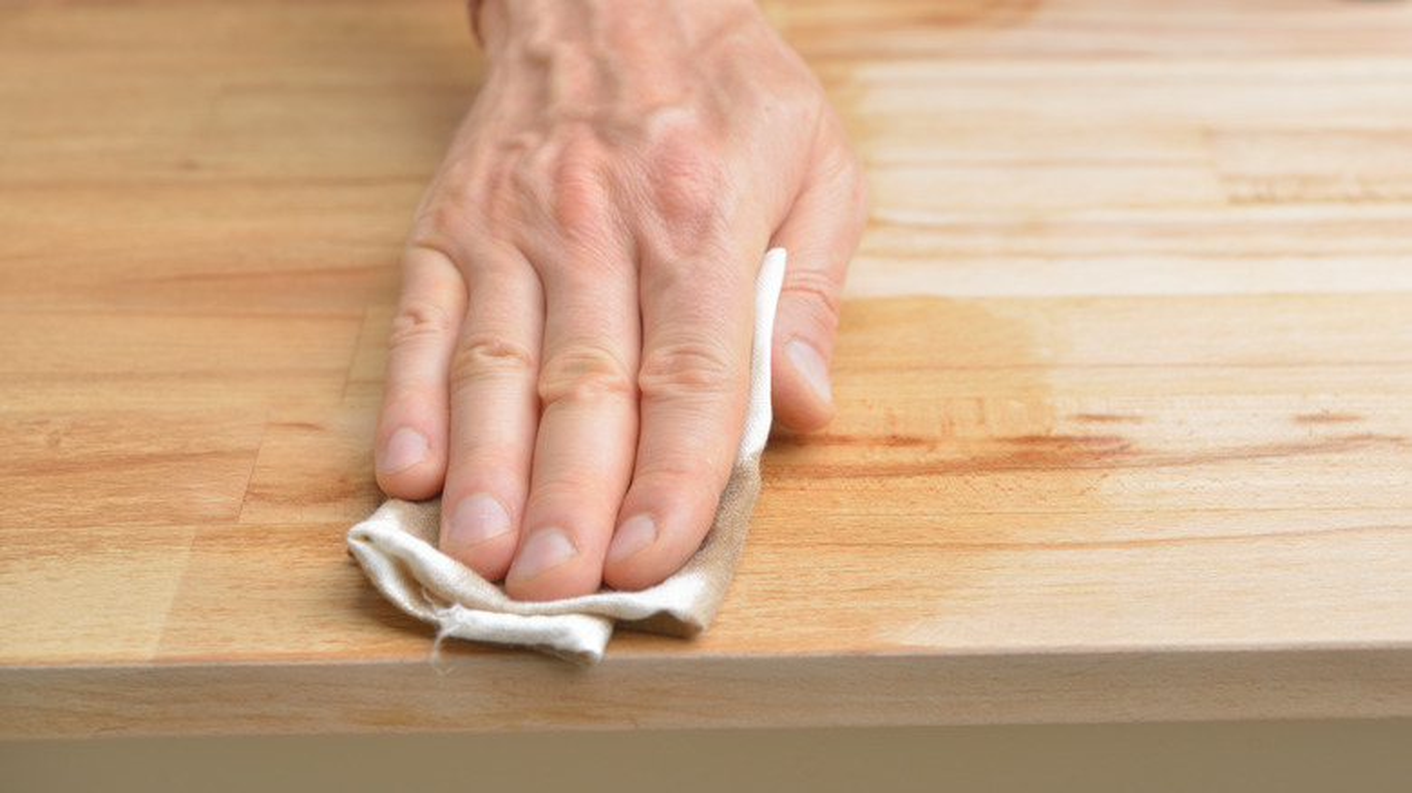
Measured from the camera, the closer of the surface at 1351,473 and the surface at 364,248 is the surface at 1351,473.
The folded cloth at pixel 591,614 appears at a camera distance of 18.0 inches.
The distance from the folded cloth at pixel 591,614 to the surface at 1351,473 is 7.7 inches.
